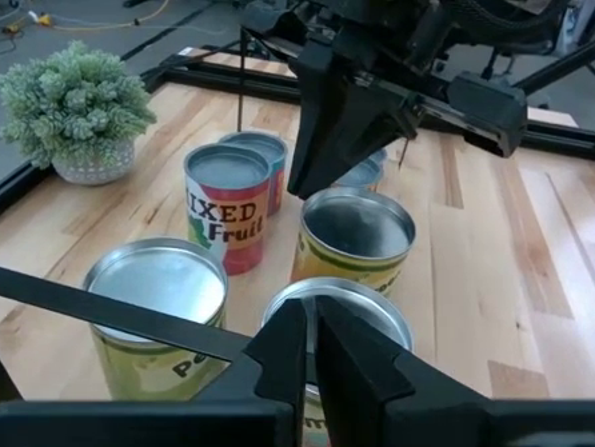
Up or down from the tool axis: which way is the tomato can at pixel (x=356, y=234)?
down
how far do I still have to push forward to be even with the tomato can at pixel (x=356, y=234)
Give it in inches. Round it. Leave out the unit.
6
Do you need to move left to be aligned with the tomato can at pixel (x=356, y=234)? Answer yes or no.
No.
